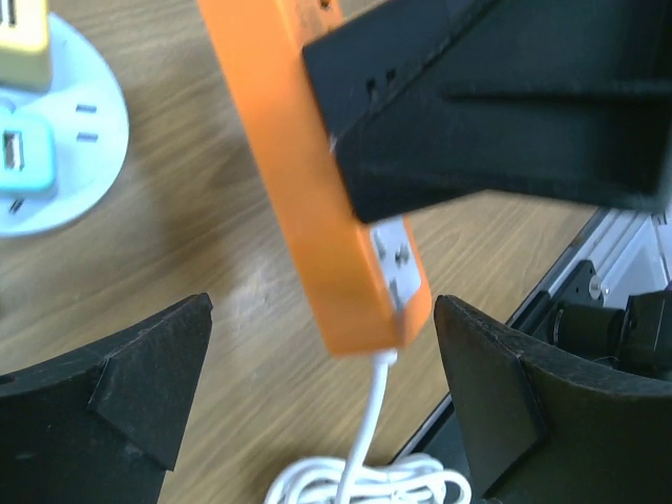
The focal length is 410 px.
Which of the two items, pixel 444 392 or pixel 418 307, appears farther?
pixel 444 392

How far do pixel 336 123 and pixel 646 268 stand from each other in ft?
2.193

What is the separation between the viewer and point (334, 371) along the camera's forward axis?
294 millimetres

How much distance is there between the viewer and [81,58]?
0.181m

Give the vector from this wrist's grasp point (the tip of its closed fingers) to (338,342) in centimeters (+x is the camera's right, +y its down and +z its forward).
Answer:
(0.6, 1.7, 1.1)

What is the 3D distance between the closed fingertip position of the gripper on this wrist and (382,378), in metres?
0.048

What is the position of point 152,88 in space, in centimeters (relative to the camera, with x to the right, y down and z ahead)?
(-10.3, -9.3, 22.4)

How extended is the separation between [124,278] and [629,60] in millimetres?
225

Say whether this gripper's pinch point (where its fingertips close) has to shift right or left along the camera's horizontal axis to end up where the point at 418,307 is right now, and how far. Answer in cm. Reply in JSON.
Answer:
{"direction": "right", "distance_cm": 3.8}

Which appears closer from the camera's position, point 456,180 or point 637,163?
point 637,163

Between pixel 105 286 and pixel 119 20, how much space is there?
140 mm

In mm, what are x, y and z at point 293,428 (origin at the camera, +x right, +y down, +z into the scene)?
(-31, 115, 275)

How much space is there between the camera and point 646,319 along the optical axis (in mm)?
359

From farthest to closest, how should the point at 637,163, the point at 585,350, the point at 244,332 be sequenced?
the point at 585,350 → the point at 244,332 → the point at 637,163

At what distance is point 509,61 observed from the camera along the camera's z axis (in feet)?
0.300

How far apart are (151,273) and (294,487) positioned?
15.2 centimetres

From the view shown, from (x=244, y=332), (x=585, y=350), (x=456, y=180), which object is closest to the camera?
(x=456, y=180)

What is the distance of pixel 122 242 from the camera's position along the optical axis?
216mm

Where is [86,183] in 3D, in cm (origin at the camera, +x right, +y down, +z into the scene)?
(-11.3, -3.3, 18.2)

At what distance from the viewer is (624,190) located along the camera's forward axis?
0.263 ft

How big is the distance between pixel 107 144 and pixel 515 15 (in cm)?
17.5

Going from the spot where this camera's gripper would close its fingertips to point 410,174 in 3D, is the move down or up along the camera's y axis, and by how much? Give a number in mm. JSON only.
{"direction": "up", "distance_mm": 38}

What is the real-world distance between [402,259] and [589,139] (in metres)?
0.083

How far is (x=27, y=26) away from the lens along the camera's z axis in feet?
0.444

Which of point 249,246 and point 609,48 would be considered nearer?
point 609,48

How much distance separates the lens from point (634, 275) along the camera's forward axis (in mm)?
582

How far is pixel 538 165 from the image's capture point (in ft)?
0.311
